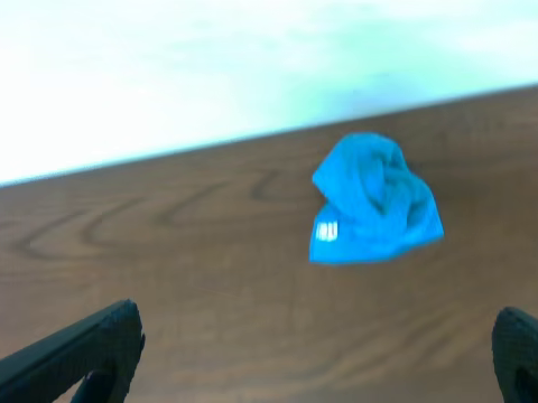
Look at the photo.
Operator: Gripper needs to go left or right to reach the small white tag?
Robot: right
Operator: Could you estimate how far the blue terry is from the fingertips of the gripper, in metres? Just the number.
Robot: 0.341
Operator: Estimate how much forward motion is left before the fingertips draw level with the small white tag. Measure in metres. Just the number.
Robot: 0.341
